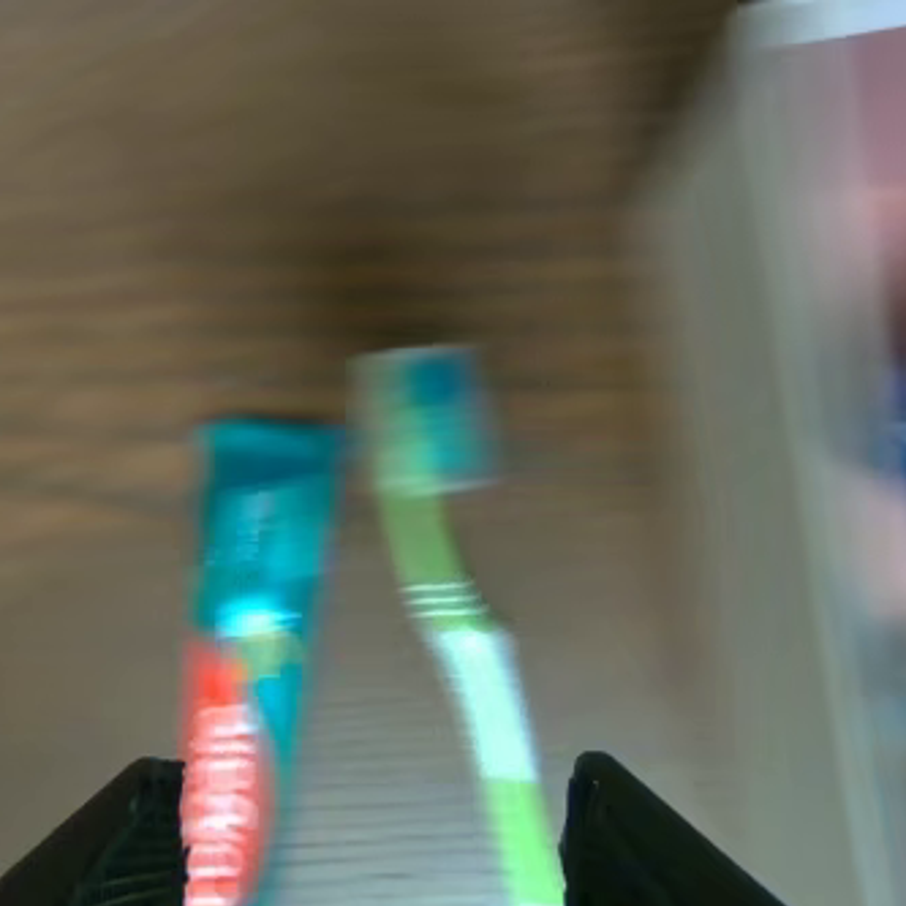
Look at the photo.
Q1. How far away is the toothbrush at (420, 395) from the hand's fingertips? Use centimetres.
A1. 14 cm

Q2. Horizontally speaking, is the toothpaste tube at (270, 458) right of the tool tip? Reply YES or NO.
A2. NO

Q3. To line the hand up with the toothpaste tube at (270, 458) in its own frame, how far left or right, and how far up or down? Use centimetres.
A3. left by 2 cm / down by 2 cm

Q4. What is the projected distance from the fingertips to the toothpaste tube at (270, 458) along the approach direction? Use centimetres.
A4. 14 cm

